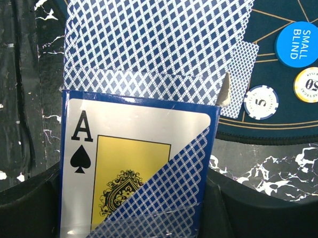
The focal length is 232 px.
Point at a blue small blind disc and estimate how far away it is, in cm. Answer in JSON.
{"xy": [307, 44], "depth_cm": 25.4}
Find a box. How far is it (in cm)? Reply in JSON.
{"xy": [130, 173], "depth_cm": 9.8}
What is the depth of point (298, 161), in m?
0.28
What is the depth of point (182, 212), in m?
0.10
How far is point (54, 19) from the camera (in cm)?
27.7
